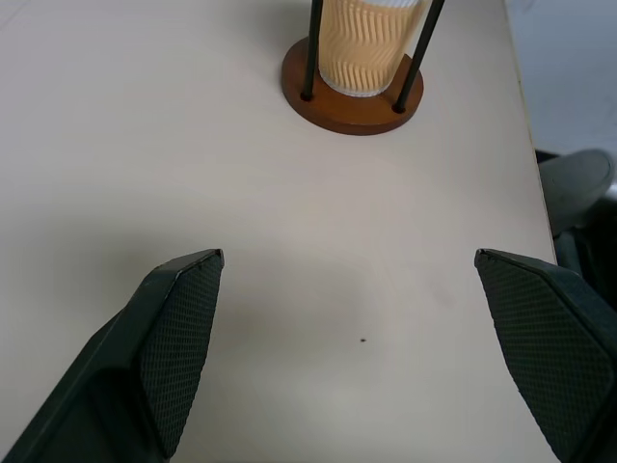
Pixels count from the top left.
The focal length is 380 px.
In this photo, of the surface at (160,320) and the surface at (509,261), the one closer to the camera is the surface at (160,320).
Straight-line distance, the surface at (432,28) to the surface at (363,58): 42 mm.
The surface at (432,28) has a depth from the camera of 215 mm.
